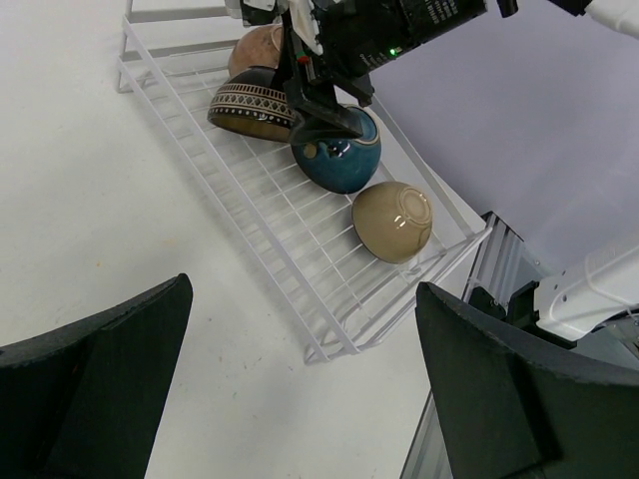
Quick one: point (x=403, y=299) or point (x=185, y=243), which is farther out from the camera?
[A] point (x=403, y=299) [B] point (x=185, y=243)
[A]
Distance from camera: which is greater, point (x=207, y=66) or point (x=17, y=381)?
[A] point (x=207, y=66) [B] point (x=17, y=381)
[A]
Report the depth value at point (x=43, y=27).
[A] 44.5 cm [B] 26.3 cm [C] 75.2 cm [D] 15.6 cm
[A]
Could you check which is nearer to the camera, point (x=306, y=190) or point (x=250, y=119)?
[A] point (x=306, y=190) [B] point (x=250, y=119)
[B]
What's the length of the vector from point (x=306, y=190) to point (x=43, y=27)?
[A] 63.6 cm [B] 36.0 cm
[B]
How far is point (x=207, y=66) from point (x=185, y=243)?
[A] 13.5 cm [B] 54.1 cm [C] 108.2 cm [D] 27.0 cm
[D]
